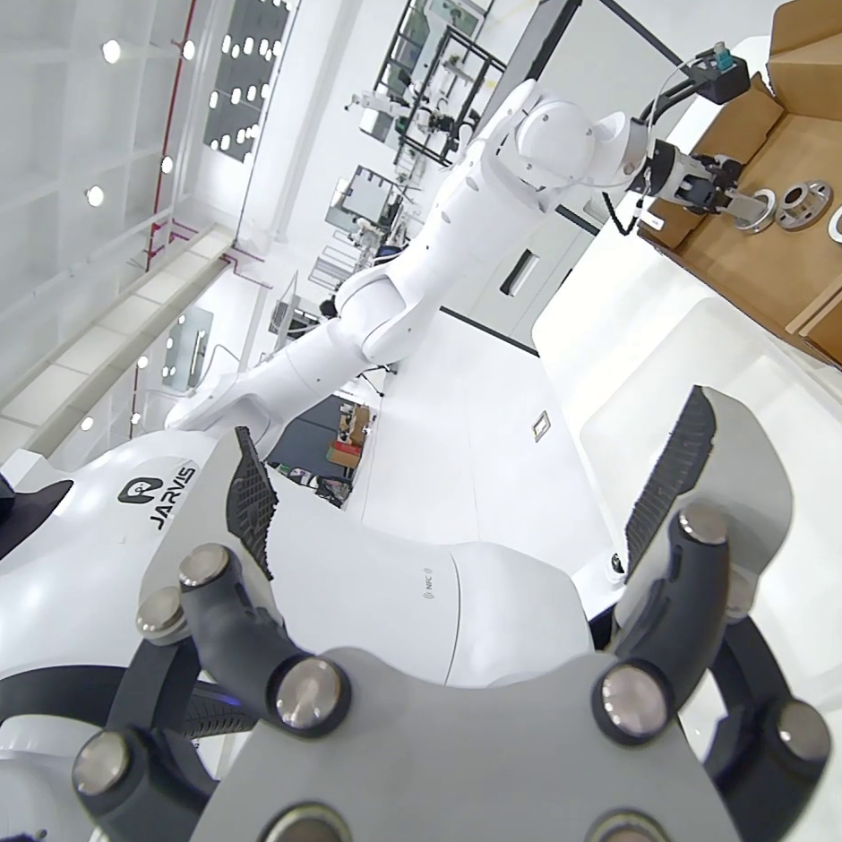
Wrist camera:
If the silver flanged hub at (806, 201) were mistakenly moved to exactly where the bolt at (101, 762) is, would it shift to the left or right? left
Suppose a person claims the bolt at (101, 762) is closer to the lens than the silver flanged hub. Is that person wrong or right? right
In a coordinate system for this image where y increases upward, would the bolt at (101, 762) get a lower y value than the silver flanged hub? yes
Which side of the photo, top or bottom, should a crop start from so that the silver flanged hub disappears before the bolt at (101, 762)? top
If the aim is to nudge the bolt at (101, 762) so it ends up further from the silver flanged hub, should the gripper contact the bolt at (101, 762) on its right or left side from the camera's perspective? right
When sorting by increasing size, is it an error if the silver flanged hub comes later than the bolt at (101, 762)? no
